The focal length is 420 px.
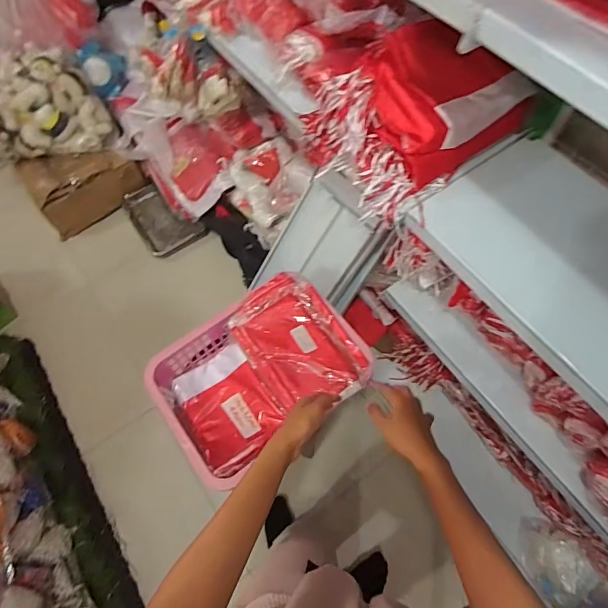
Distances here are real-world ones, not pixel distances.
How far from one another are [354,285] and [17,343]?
3.938ft

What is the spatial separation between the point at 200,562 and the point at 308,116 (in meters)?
0.81

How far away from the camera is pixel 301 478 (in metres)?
1.32

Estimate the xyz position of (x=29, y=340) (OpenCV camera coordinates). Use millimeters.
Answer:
(-983, 130, 1507)

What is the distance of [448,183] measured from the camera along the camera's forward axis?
80.6cm

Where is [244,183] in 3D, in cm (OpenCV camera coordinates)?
(-19.8, -40.1, 138.8)

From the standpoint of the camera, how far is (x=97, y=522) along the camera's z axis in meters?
1.24

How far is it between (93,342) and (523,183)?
4.681 ft

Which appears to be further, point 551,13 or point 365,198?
point 365,198

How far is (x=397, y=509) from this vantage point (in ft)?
4.04

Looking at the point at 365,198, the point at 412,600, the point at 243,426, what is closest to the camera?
the point at 365,198

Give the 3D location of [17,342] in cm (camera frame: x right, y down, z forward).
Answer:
(-100.9, 13.4, 148.5)

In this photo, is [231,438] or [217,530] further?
[231,438]

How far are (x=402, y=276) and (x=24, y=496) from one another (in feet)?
3.81

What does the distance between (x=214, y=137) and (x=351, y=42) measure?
0.76m

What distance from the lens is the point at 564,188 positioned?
0.78 meters

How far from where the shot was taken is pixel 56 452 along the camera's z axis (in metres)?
1.31

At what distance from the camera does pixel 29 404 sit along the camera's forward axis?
1.39m

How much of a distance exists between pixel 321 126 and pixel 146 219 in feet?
3.87

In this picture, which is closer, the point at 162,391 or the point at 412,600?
the point at 162,391

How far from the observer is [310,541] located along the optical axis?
1271 millimetres

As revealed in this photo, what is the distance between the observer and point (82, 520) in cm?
124.2

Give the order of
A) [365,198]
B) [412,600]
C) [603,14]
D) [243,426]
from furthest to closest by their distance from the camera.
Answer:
1. [412,600]
2. [243,426]
3. [365,198]
4. [603,14]
